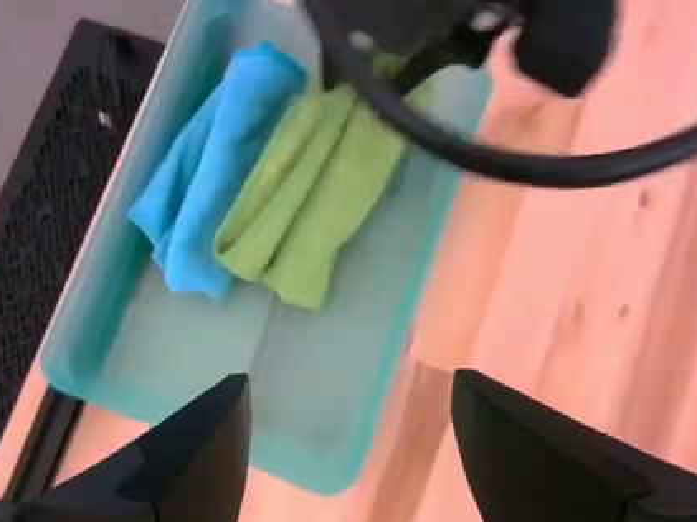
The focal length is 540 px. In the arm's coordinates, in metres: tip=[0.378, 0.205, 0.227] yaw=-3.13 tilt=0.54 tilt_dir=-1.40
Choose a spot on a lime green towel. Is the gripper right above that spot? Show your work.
Lime green towel: pixel (311, 197)
Going straight down, the gripper lands at: (353, 402)
Error right in the image: about -0.022 m
Error up in the image: about 0.118 m
Image right, in the arm's axes = (cos(yaw), sin(yaw)) = (cos(-3.13), sin(-3.13)) = (-1.000, -0.012)
Image up, in the arm's axes = (-sin(yaw), cos(yaw)) = (0.012, -1.000)
Move = error right * image right + error up * image up = -0.022 * (-1.000, -0.012) + 0.118 * (0.012, -1.000) = (0.023, -0.118) m
New position = tip + move = (0.378, 0.205) + (0.023, -0.118) = (0.401, 0.087) m
Length of the move = sqrt(0.023^2 + (-0.118)^2) = 0.120 m
Lined up (within 0.02 m)? 0.120 >= 0.02, so no
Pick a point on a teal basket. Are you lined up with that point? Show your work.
Teal basket: pixel (319, 389)
Going straight down, the gripper lands at: (353, 402)
Error right in the image: about -0.021 m
Error up in the image: about 0.008 m
Image right, in the arm's axes = (cos(yaw), sin(yaw)) = (cos(-3.13), sin(-3.13)) = (-1.000, -0.012)
Image up, in the arm's axes = (-sin(yaw), cos(yaw)) = (0.012, -1.000)
Move = error right * image right + error up * image up = -0.021 * (-1.000, -0.012) + 0.008 * (0.012, -1.000) = (0.021, -0.008) m
New position = tip + move = (0.378, 0.205) + (0.021, -0.008) = (0.399, 0.197) m
Length of the move = sqrt(0.021^2 + (-0.008)^2) = 0.022 m
Lined up (within 0.02 m)? 0.022 >= 0.02, so no
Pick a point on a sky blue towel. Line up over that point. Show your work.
Sky blue towel: pixel (205, 174)
Going straight down, the gripper lands at: (353, 402)
Error right in the image: about -0.081 m
Error up in the image: about 0.129 m
Image right, in the arm's axes = (cos(yaw), sin(yaw)) = (cos(-3.13), sin(-3.13)) = (-1.000, -0.012)
Image up, in the arm's axes = (-sin(yaw), cos(yaw)) = (0.012, -1.000)
Move = error right * image right + error up * image up = -0.081 * (-1.000, -0.012) + 0.129 * (0.012, -1.000) = (0.083, -0.128) m
New position = tip + move = (0.378, 0.205) + (0.083, -0.128) = (0.461, 0.077) m
Length of the move = sqrt(0.083^2 + (-0.128)^2) = 0.153 m
Lined up before moving (within 0.02 m)? 0.153 >= 0.02, so no
